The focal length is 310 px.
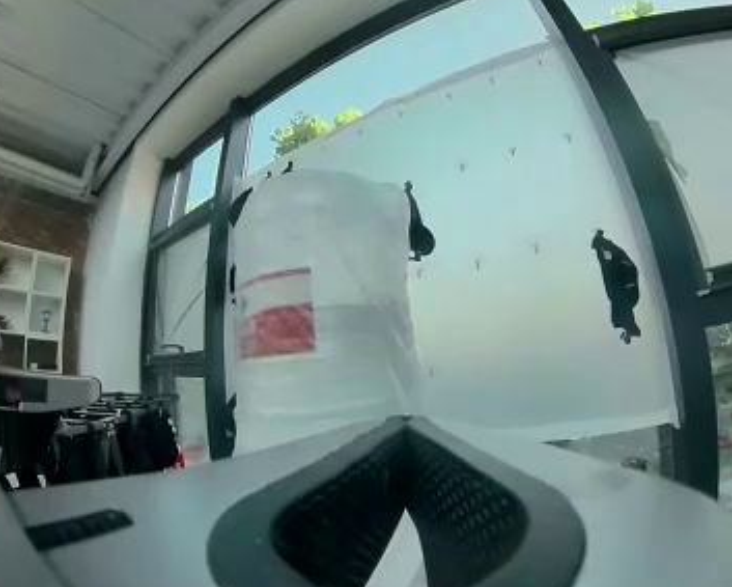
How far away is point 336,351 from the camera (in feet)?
1.141

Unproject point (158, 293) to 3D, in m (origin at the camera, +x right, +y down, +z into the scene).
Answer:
(-1.437, 0.017, 2.004)

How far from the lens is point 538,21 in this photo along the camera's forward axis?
83.6cm

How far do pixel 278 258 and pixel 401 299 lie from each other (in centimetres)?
16.3

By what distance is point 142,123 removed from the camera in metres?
1.977

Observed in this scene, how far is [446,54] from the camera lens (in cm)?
104.7

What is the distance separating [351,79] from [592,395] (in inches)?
62.95

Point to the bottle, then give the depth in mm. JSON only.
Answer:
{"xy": [322, 312], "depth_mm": 357}

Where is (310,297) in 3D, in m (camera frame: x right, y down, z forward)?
(-0.065, 0.005, 0.361)

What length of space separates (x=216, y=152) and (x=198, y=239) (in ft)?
2.161

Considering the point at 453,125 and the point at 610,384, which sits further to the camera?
the point at 453,125

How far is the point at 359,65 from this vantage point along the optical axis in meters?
1.315

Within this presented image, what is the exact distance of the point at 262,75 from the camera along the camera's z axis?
1589mm

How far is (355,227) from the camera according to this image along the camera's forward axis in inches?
15.46

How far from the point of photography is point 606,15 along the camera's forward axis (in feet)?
2.159

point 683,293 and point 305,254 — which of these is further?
point 683,293

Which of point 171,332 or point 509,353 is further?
point 171,332

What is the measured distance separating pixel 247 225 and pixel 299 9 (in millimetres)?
1495
